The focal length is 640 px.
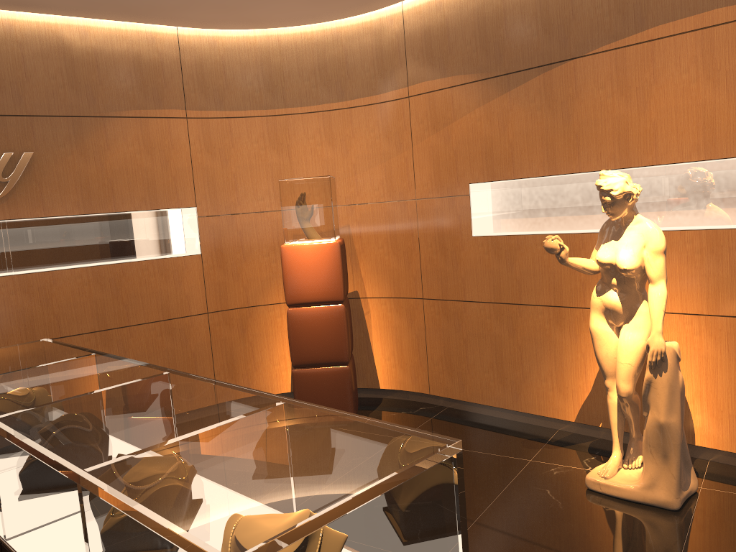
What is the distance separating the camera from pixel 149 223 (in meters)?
5.22

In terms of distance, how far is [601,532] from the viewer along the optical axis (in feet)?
10.7

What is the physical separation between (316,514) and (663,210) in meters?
3.51

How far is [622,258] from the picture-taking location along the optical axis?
343 centimetres

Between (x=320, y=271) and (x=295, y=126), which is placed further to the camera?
(x=295, y=126)

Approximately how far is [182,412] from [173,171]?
12.9ft

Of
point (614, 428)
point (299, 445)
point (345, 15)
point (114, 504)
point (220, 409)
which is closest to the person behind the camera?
point (114, 504)

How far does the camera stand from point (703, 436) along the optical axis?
12.9 feet

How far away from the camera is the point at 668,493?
341cm

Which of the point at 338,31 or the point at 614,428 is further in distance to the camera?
the point at 338,31

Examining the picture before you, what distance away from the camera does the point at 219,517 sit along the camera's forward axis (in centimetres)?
112

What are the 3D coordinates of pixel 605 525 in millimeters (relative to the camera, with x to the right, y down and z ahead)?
(1235, 1298, 3313)

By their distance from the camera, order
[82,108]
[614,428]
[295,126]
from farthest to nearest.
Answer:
[295,126] > [82,108] > [614,428]

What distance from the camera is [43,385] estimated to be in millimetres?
2178

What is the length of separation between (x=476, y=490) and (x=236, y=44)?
409cm

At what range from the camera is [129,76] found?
507cm

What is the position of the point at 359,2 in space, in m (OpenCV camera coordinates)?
(-0.07, -2.11, 4.93)

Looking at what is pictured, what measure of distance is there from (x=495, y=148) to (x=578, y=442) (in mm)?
2175

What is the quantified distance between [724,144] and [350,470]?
11.0 feet

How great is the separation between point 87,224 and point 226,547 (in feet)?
14.7

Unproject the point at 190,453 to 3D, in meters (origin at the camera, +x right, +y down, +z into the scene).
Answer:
(-0.40, 0.40, 1.44)

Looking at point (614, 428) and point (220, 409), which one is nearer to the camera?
point (220, 409)

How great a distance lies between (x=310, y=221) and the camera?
490cm
